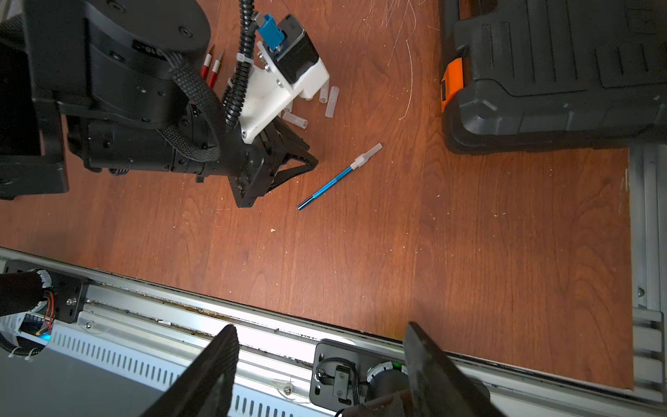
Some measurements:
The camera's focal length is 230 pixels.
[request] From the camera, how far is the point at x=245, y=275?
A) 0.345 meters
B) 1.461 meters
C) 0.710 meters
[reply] A)
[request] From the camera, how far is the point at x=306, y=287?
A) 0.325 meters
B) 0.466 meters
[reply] A)
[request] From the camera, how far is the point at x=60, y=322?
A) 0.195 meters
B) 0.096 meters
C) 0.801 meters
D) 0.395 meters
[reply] D)
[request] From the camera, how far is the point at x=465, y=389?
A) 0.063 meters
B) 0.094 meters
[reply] A)
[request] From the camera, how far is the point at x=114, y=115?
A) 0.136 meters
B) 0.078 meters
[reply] A)
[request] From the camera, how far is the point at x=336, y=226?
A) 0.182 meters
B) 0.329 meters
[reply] B)
